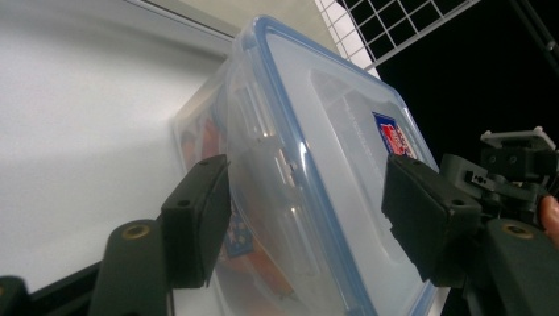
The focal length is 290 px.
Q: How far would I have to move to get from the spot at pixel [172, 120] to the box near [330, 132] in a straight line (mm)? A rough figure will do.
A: Approx. 80 millimeters.
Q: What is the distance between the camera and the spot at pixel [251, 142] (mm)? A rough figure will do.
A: Approx. 94 millimeters.
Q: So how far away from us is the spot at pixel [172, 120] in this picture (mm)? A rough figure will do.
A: Approx. 141 millimeters.
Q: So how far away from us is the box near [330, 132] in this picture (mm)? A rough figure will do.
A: Approx. 108 millimeters.
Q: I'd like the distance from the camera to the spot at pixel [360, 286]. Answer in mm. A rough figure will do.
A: Approx. 79 millimeters.
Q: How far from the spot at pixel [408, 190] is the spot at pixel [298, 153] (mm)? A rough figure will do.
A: Approx. 33 millimeters.
